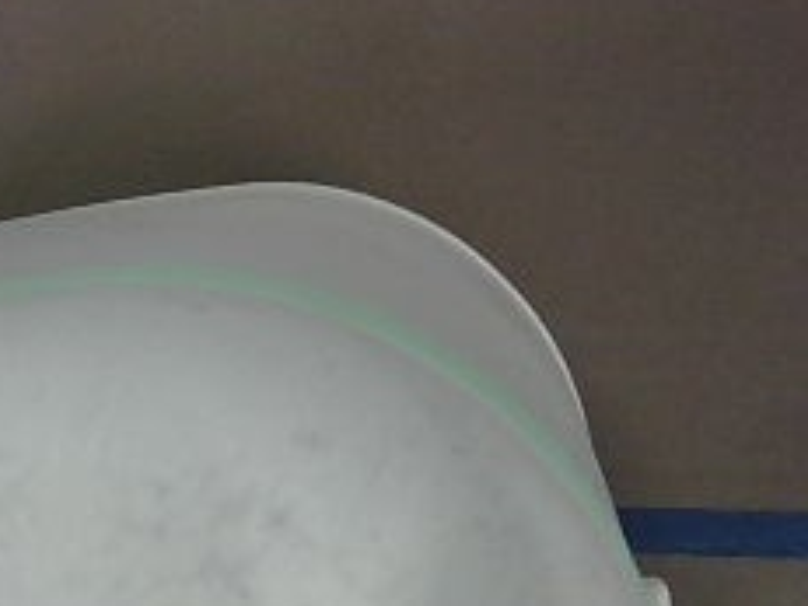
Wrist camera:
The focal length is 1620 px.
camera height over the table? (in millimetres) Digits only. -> 323
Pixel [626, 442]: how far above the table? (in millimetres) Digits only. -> 0
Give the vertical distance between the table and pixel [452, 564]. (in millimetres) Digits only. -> 176
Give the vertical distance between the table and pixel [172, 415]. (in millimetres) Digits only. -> 175
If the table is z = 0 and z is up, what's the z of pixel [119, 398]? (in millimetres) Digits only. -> 174
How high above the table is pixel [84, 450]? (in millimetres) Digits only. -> 177
